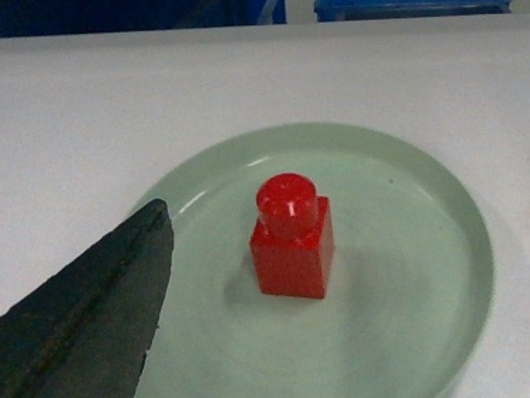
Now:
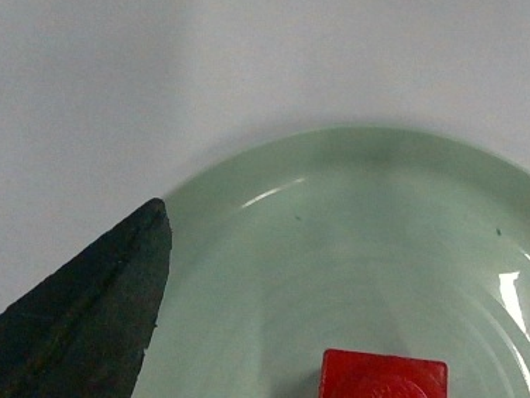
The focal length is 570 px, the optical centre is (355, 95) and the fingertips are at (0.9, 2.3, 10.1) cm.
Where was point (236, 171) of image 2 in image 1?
[233, 147]
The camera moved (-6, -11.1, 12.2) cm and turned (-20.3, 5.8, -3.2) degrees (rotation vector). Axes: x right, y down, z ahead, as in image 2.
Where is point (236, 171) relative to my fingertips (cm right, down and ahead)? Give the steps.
In image 1: (233, 147)
Lens distortion: small
Without the rotation = (233, 147) rotated by (20.3, -5.8, 3.2) degrees = (168, -69)
Disparity in y = -69 - 171 = -240 px
Pixels from centre = -69 - 95 = -164 px
Depth = (focal length * move down - pixels from centre * move ahead) / disparity = (570 * (-11.1) - (-164) * 12.2) / (-240) = (-6327 - (-2000.8)) / (-240) = -4326.2 / (-240) = 18.0 cm
Right of the camera = (x - centre x) * depth / focal length = (236 - 355) * 18.0 / 570 = -3.8 cm
Down from the camera = (y - centre y) * depth / focal length = (171 - 95) * 18.0 / 570 = 2.4 cm
Offset = (right, down, depth) - fingertips = (-3.8, 2.4, 18.0) - (0.9, 2.3, 10.1) = (-4.7, 0.1, 7.9) cm
If I closed now, would that point be between the fingertips? no
